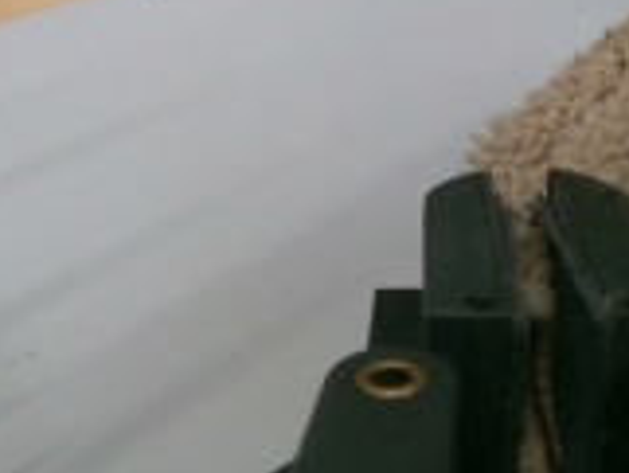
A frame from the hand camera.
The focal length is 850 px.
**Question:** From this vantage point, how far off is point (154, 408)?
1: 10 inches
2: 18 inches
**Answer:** 1: 10 inches

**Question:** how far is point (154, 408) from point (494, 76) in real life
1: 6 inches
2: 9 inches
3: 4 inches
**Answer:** 2: 9 inches

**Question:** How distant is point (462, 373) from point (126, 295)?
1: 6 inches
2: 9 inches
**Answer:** 2: 9 inches

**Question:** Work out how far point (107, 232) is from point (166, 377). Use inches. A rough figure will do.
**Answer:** 3 inches

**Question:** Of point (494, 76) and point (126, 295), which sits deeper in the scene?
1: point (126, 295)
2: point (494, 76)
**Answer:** 2: point (494, 76)

